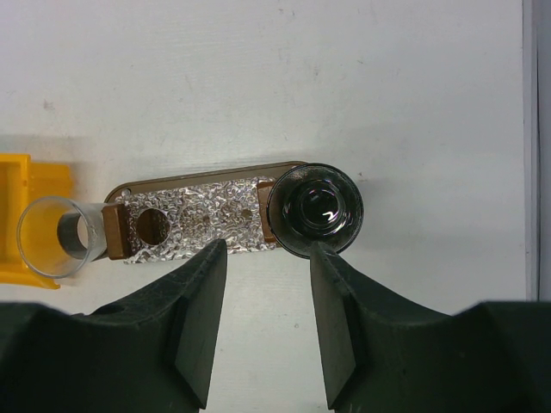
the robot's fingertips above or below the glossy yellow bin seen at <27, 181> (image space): below
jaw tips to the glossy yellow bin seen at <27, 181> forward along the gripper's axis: 20 cm
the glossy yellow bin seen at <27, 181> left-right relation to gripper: left
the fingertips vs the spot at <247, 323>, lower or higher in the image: higher
